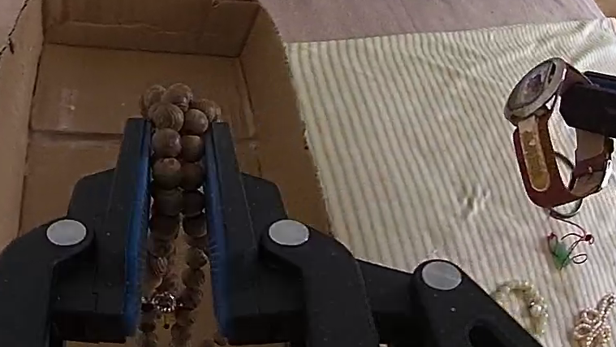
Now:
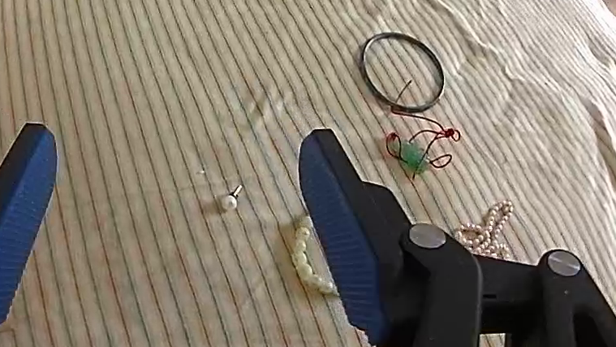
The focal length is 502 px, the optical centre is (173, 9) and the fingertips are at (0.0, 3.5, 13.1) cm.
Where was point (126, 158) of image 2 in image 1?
[381, 234]
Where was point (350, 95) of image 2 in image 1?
[525, 198]
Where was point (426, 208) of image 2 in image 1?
[566, 292]
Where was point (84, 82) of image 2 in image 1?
[344, 162]
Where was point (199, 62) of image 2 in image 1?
[427, 157]
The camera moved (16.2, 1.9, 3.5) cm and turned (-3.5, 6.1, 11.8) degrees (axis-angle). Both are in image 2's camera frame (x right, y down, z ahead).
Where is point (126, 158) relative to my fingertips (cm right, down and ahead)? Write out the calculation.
Same point in image 1: (381, 234)
Lens distortion: too large to triangulate
Depth by eye ≈ 28.0 cm
Right of the camera ≈ -2.7 cm
Down from the camera ≈ 8.6 cm
From the fingertips = (right, down, depth) - fingertips = (-2.7, 8.6, 28.0) - (0.0, 3.5, 13.1) = (-2.7, 5.1, 14.9) cm
Between the fingers? no
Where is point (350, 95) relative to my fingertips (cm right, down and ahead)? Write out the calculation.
Same point in image 1: (525, 198)
Lens distortion: too large to triangulate
Depth by eye ≈ 32.0 cm
Right of the camera ≈ 11.9 cm
Down from the camera ≈ 5.8 cm
From the fingertips = (right, down, depth) - fingertips = (11.9, 5.8, 32.0) - (0.0, 3.5, 13.1) = (11.9, 2.3, 18.9) cm
Between the fingers? no
